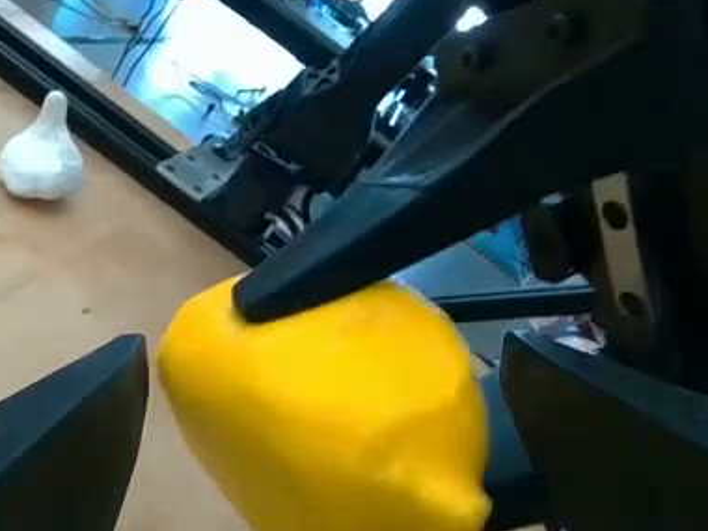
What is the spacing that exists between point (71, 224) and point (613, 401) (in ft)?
1.299

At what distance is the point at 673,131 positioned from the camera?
10.1 centimetres

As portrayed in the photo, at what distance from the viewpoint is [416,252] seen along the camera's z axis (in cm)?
10.3

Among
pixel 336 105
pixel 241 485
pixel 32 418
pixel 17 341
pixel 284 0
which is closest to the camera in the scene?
pixel 32 418

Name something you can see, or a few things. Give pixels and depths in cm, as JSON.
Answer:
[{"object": "lemon", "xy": [328, 408], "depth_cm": 8.6}]

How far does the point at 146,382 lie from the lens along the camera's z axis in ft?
0.331

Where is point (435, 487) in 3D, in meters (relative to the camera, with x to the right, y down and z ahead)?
(0.011, 0.030, 0.084)

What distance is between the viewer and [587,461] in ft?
0.290

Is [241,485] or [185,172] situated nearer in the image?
[241,485]

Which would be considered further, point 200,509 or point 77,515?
point 200,509

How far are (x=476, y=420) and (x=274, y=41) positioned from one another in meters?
1.054

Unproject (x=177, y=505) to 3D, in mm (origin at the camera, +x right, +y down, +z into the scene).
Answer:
(-86, 118, 286)

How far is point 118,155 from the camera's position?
510 mm

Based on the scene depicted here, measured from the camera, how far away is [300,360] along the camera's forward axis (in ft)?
0.299

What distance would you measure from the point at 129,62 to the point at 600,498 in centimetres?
362.6

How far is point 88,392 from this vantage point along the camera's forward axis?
7.6 centimetres

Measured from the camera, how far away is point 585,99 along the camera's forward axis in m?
0.101

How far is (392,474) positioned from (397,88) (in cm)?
47.8
